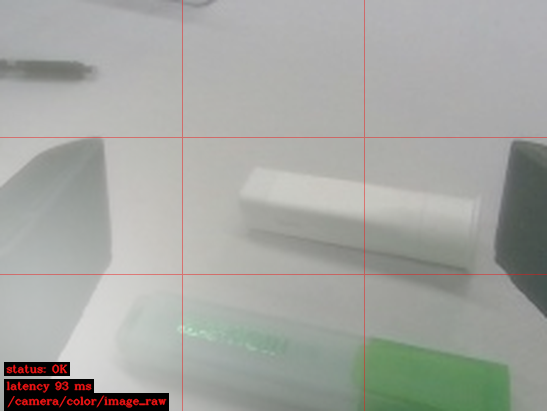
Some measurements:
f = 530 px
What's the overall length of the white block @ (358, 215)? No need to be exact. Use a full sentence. The object referred to as the white block @ (358, 215) is roughly 9cm long.
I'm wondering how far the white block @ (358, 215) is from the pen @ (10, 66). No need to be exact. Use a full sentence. A string stretched from the pen @ (10, 66) to the white block @ (358, 215) would measure 28cm.
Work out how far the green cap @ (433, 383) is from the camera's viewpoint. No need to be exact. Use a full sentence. From the lens, the green cap @ (433, 383) is about 15cm away.
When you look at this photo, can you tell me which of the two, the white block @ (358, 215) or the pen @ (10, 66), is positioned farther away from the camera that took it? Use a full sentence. Comparing the white block @ (358, 215) with the pen @ (10, 66), the object at greater depth is the pen.
